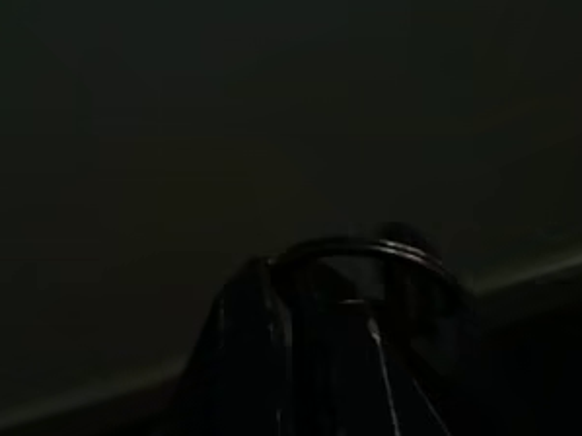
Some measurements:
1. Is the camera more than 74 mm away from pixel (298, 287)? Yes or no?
yes
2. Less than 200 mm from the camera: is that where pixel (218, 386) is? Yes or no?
yes
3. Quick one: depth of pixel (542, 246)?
747 mm
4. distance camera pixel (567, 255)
767 mm
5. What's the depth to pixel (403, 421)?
76 mm
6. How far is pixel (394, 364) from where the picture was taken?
83 mm
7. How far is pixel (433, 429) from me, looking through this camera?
77 mm
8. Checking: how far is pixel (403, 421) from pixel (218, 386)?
19 mm
